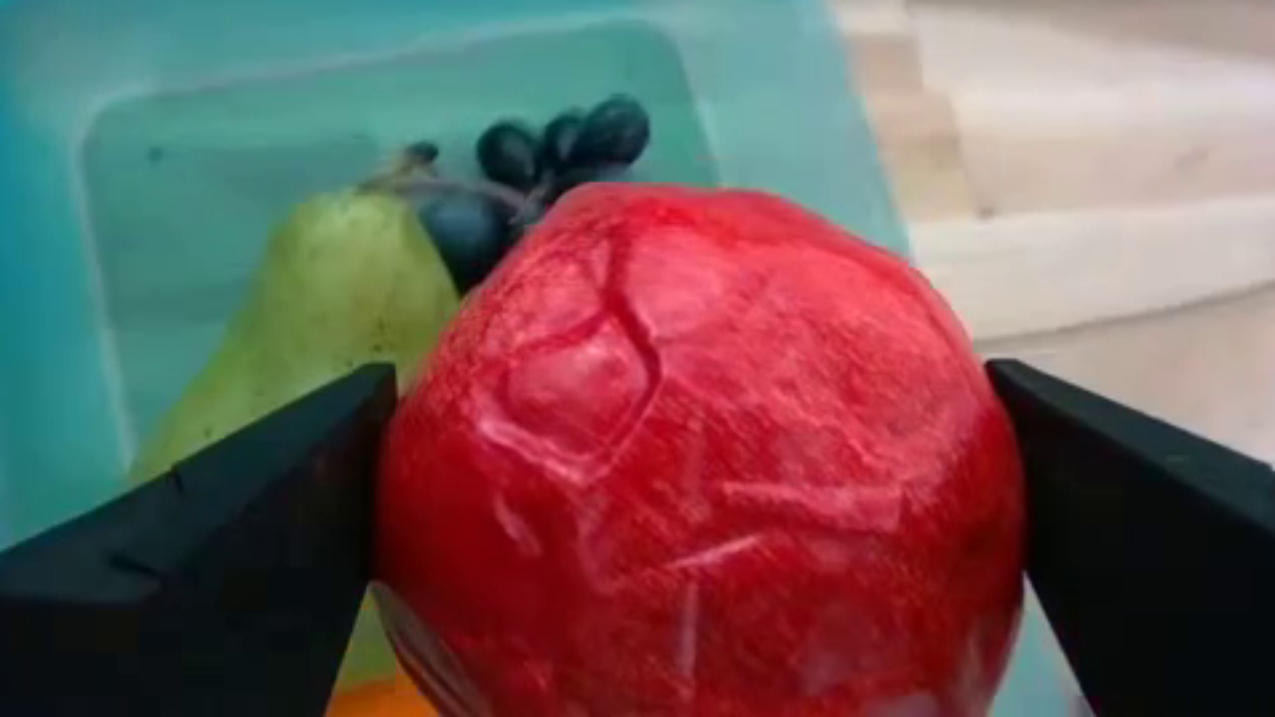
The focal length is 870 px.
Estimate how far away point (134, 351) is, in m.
0.218
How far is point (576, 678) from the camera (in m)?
0.075
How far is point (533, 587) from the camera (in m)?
0.077
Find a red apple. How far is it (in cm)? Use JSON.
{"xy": [704, 461], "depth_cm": 7.8}
